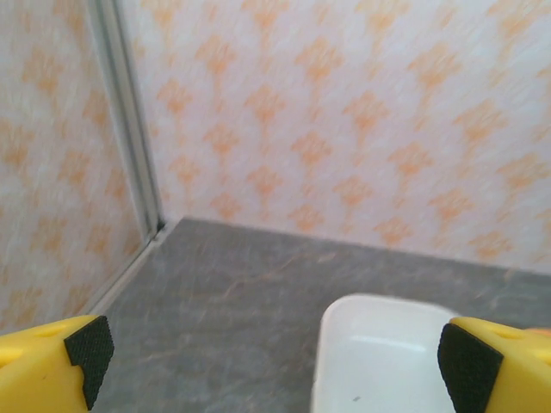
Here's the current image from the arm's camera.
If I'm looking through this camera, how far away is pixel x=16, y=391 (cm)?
6.0
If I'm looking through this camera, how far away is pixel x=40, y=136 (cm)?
40.2
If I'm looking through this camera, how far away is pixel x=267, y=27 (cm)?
43.6
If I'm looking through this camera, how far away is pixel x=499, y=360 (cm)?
7.1
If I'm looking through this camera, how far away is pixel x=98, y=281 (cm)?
53.7
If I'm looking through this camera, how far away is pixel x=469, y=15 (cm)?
37.8
